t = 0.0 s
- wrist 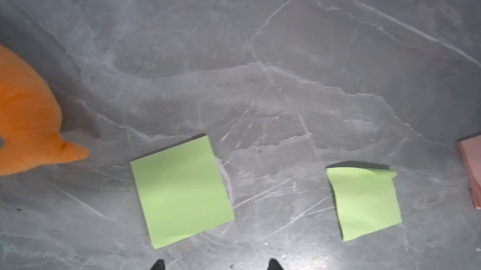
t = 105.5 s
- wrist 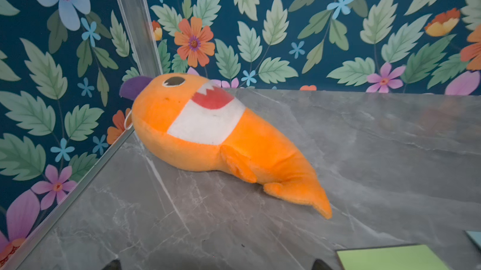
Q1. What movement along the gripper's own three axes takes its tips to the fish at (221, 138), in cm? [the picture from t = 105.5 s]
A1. right: 0.2; up: 1.5; forward: 12.2

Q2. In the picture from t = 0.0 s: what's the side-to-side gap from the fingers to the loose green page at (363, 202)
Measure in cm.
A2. right: 15.3

